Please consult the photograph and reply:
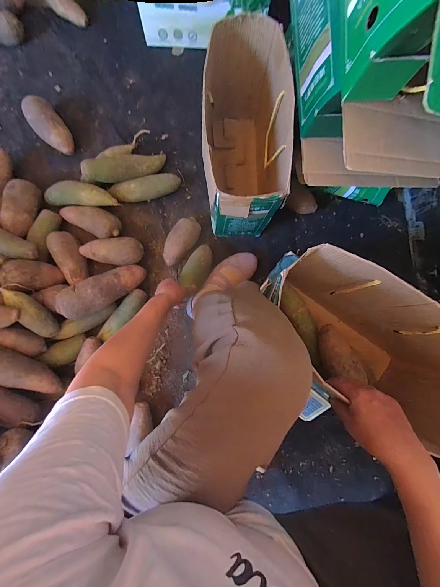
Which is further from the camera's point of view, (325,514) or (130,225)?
(130,225)

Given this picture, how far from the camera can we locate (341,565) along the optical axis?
1.073 ft

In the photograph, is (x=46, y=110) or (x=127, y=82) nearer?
(x=46, y=110)

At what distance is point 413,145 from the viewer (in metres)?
0.39

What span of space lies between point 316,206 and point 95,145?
65.7 cm

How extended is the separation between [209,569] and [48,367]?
0.58 meters

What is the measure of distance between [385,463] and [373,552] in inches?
4.80

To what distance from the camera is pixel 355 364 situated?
0.50 metres

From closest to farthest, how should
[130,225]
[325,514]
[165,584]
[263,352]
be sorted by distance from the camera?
[165,584] → [263,352] → [325,514] → [130,225]

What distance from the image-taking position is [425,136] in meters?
0.39

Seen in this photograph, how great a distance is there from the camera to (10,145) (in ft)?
2.35

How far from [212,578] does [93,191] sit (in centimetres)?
71.6

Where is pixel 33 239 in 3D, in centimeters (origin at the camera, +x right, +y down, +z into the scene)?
(-48.2, -13.9, 65.1)

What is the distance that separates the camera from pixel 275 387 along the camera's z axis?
25.1 cm

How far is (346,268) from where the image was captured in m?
0.41

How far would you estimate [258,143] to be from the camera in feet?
2.39

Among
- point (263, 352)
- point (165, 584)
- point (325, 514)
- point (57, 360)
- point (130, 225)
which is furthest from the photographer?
point (130, 225)

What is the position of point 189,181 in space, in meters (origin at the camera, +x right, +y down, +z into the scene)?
(-0.088, -0.327, 0.731)

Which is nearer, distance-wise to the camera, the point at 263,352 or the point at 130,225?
the point at 263,352

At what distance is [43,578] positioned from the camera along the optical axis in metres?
0.12

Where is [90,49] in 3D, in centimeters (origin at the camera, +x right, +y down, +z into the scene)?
(-37.5, -70.6, 72.8)

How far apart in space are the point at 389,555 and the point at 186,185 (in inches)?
32.23

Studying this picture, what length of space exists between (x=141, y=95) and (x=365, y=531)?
1.06 metres
